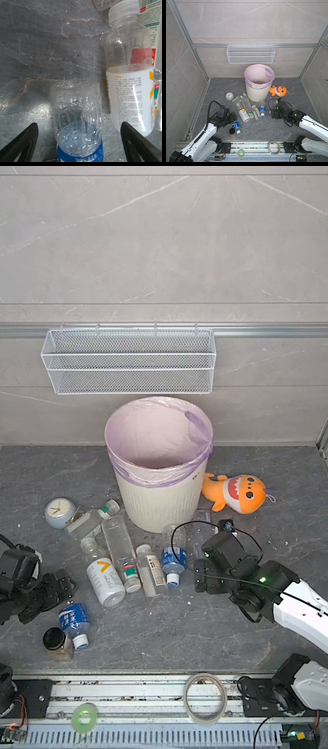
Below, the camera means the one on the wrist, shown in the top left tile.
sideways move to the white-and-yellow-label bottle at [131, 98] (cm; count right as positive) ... 7.2
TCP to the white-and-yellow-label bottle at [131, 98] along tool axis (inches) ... 1.4
